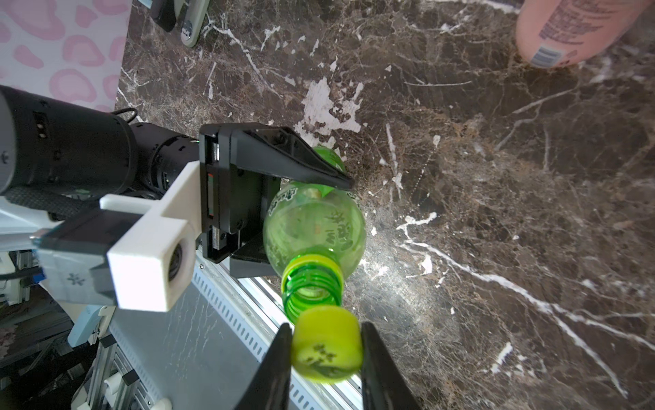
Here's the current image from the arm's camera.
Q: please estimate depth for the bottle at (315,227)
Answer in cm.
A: 13.2cm
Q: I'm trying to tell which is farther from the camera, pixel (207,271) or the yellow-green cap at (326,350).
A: Pixel (207,271)
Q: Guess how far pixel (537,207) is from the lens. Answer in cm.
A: 22.4cm
